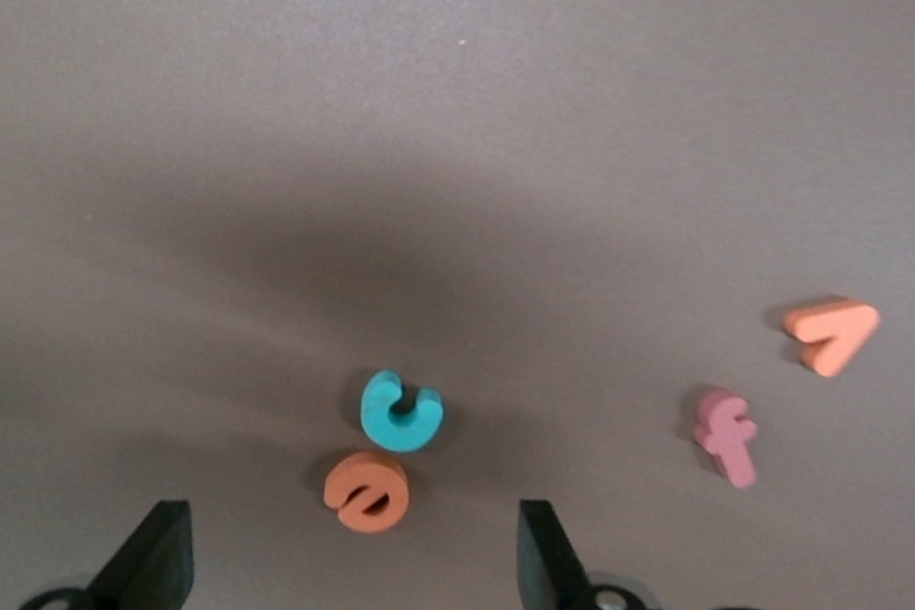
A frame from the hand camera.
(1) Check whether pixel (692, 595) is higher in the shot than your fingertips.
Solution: No.
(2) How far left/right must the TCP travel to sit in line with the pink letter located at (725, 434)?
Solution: Right by 11.5 cm.
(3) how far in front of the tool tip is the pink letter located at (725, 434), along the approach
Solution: Around 4.2 cm.
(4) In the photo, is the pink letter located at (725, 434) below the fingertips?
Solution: No.
